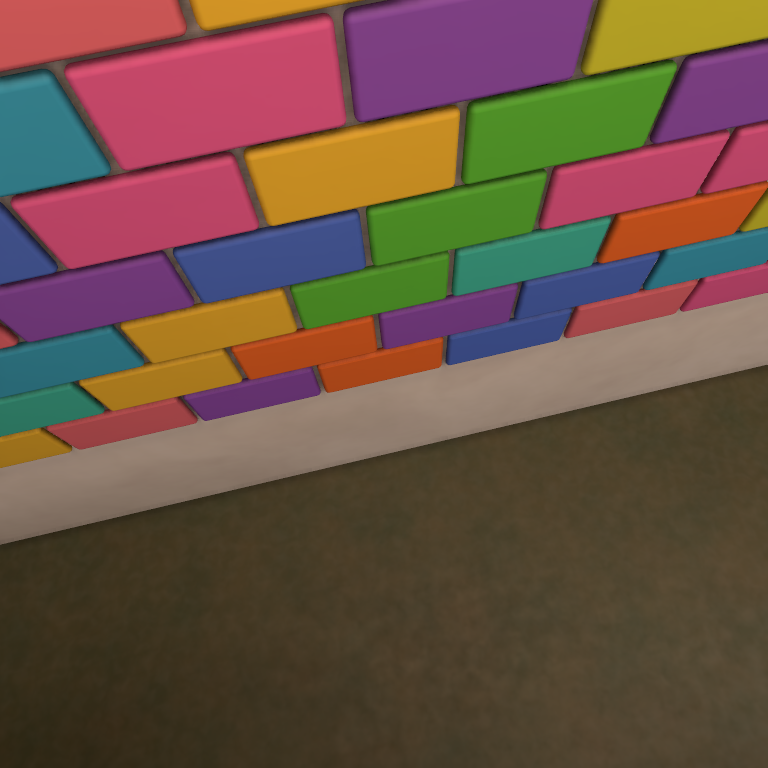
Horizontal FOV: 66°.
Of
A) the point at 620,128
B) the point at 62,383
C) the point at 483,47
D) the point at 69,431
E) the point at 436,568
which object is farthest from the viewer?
the point at 436,568

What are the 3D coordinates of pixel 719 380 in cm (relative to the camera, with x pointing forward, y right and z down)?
(240.9, 137.8, -1.4)

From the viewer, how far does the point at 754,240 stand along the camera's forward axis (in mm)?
1465

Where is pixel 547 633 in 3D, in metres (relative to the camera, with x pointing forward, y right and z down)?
(2.041, 0.569, 0.868)

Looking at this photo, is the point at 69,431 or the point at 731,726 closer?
the point at 69,431

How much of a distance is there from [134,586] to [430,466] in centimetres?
120.1

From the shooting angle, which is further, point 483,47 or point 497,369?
point 497,369

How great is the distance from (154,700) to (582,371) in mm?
1865

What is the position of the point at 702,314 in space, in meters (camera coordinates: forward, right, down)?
(1.843, 1.001, -0.218)

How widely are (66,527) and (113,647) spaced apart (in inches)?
19.72

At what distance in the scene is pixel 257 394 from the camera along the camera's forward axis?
5.255 feet

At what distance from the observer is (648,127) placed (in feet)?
3.398

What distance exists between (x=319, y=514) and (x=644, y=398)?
139.1 centimetres

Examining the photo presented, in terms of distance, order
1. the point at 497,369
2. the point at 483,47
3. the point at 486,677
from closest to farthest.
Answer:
1. the point at 483,47
2. the point at 497,369
3. the point at 486,677

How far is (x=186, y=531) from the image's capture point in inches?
89.13

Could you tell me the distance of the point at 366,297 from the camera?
130.7cm

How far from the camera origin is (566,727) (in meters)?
1.919

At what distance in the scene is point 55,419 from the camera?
1.477 metres

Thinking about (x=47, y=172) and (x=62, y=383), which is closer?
(x=47, y=172)

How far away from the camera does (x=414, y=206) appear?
3.549 feet

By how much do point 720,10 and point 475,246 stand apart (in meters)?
0.551

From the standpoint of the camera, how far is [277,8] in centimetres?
71.6

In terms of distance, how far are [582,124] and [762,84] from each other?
0.321 metres
